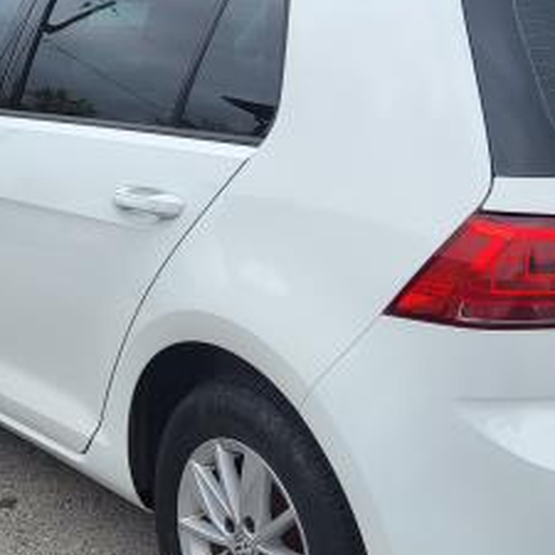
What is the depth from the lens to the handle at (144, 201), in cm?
214.0
